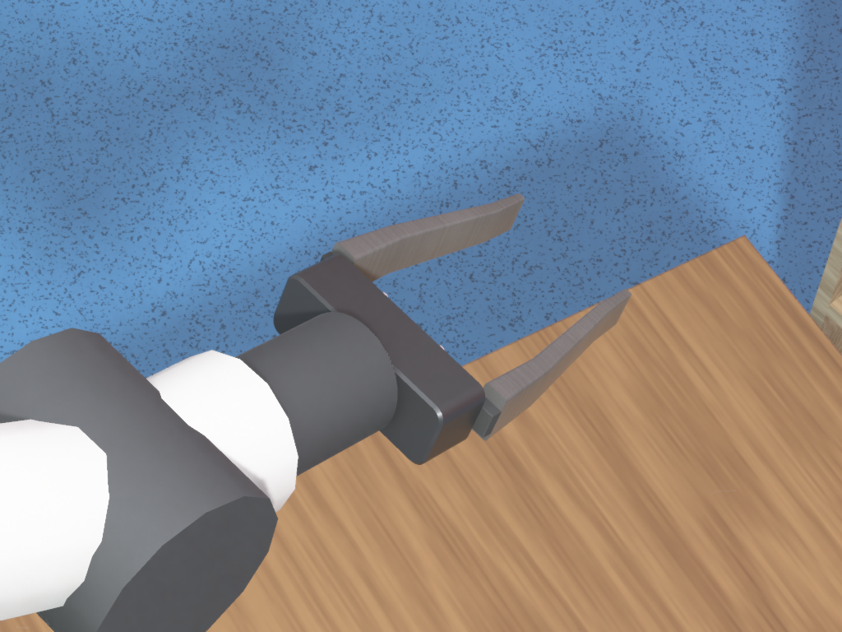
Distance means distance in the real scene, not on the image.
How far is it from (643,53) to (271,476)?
1.735 meters

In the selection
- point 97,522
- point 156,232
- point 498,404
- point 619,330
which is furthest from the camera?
point 156,232

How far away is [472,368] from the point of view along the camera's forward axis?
150.5 centimetres

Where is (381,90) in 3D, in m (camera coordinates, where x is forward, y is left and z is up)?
(2.600, 0.039, 0.227)

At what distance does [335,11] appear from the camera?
8.718ft

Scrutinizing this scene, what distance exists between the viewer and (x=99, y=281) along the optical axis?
8.007 ft

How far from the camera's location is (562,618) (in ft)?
4.637

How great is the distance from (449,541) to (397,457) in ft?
0.199

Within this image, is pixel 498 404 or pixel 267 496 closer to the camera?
pixel 267 496

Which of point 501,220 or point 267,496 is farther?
point 501,220

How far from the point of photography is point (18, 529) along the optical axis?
86.8cm

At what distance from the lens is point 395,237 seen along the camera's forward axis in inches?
43.24

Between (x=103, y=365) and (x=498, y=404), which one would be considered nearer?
(x=103, y=365)

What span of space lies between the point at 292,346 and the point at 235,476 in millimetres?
91

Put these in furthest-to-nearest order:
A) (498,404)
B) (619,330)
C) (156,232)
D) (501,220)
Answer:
(156,232), (619,330), (501,220), (498,404)

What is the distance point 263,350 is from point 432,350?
77 millimetres

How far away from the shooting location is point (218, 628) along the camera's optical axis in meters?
1.395

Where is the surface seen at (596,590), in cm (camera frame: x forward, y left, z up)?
(142.5, -9.7, -15.1)

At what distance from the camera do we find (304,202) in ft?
8.240

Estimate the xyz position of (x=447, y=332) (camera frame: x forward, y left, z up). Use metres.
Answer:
(2.434, -0.025, -0.016)

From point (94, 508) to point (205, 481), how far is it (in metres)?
0.042

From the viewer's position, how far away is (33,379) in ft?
3.065

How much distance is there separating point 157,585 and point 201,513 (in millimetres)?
33
